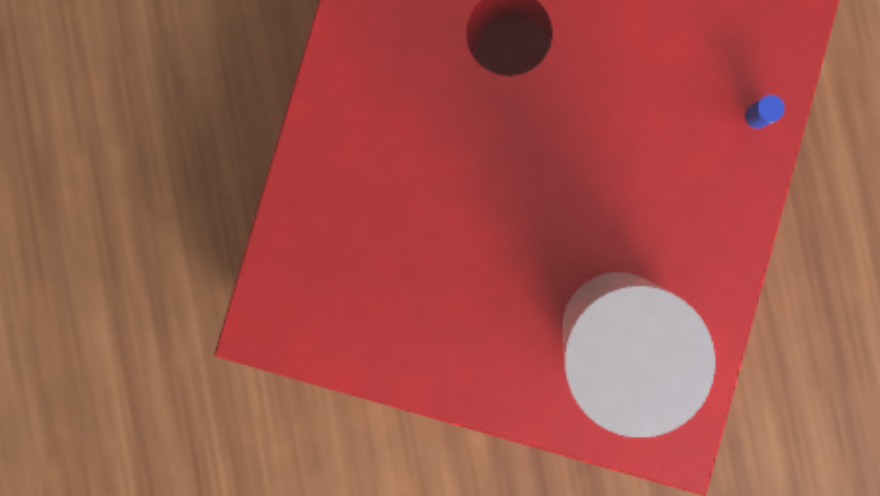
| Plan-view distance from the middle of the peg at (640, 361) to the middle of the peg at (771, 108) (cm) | 5.8 cm |
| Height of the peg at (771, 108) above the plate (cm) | 1.8 cm |
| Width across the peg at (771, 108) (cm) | 0.6 cm |
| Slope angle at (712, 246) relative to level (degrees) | 0 degrees |
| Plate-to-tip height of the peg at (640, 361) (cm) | 7.0 cm |
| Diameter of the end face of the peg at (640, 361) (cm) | 2.6 cm |
